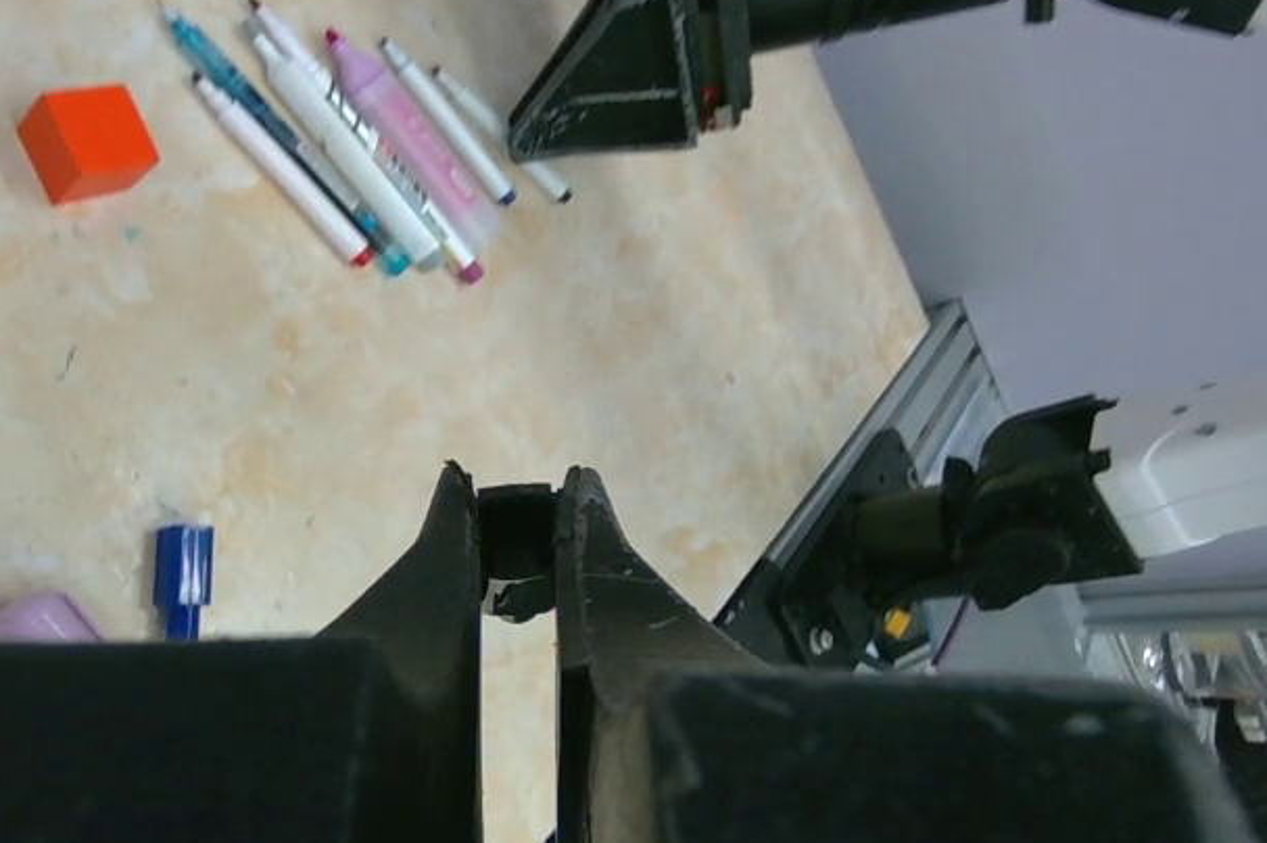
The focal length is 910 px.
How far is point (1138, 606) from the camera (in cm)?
75.3
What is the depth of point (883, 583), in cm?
50.0
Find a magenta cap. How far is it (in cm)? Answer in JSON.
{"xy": [38, 620], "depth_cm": 22.2}
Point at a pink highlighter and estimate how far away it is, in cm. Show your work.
Pixel: (370, 84)
Endpoints: (326, 32), (494, 236)
Apparent size = √((494 - 326)² + (236 - 32)²) = 264 px
Actual size ≈ 10.2 cm
Depth = focal length · actual size / apparent size = 910 · 10.2 / 264 = 35.2 cm
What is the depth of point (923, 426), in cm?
64.3
